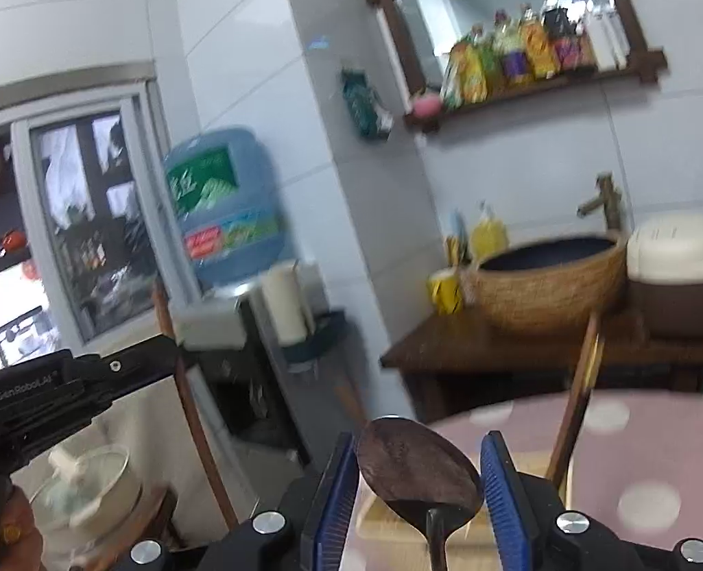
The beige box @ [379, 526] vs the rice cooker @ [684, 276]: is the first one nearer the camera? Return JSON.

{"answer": true}

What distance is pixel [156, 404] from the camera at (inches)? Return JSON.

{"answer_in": 41.1}

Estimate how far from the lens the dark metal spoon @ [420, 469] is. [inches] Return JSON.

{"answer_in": 4.4}

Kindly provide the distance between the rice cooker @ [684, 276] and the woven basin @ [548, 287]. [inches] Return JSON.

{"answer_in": 10.5}

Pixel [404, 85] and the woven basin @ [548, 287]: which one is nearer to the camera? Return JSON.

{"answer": "woven basin @ [548, 287]"}

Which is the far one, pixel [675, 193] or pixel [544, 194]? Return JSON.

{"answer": "pixel [544, 194]"}

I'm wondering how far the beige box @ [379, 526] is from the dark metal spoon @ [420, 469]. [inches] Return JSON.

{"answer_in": 6.7}

